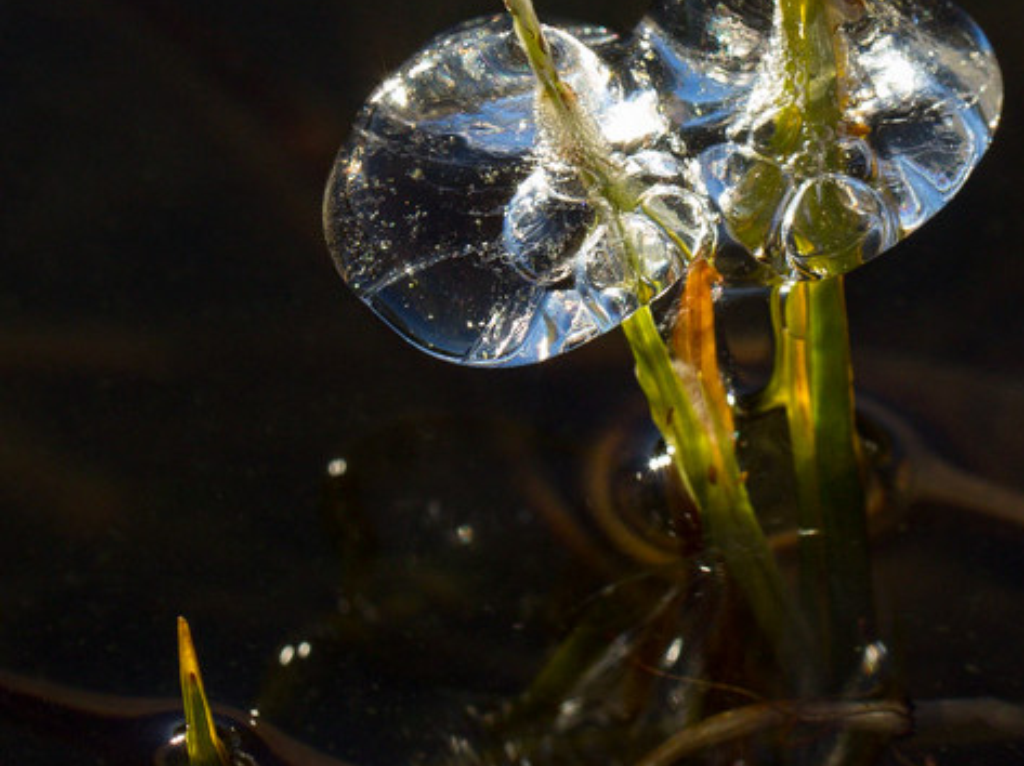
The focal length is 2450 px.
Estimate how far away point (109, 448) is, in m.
0.187
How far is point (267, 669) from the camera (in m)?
0.173
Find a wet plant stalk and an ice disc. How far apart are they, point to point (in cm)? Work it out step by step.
Wet plant stalk: pixel (802, 59), depth ≈ 14.5 cm
Ice disc: pixel (507, 197), depth ≈ 15.6 cm
Difference across the image ≈ 2.0 cm
Depth difference = 15.6 − 14.5 = 1.1 cm
Straight-line distance = √(difference across the image² + depth difference²) = √(2.0² + 1.1²) = 2.3 cm
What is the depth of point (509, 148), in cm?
15.7
